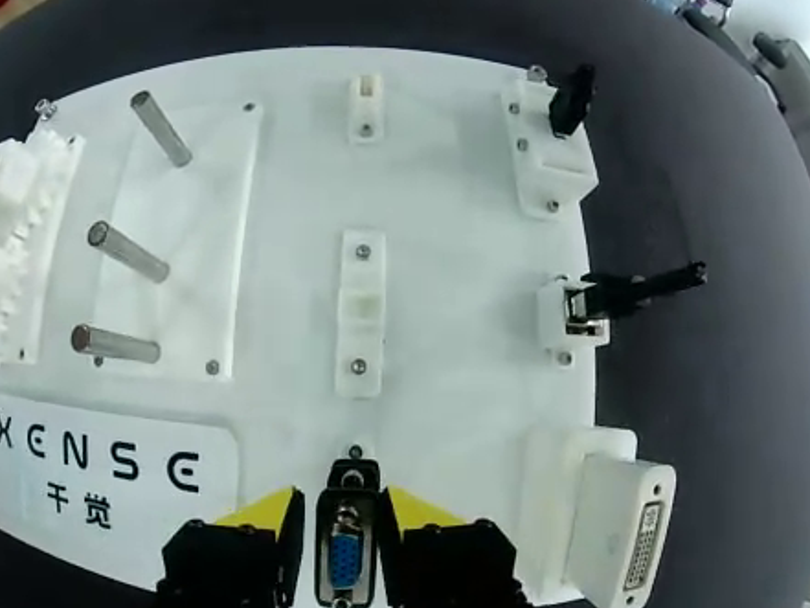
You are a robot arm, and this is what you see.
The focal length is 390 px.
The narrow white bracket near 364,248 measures 16 millimeters across.
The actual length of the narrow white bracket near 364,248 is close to 59 millimeters.
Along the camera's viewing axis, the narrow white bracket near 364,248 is 135 millimeters out.
